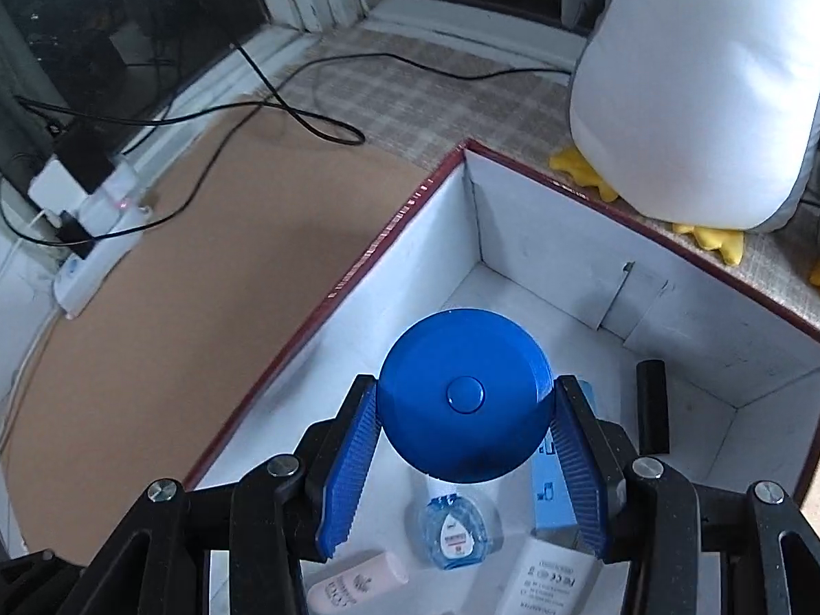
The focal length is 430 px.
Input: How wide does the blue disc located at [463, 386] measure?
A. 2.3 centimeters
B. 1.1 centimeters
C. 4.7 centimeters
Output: C
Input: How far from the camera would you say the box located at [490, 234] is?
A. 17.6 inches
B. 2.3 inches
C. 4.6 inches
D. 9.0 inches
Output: D
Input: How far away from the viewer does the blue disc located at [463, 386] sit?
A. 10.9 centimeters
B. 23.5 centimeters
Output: A
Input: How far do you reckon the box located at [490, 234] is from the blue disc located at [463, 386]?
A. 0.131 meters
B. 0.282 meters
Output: A
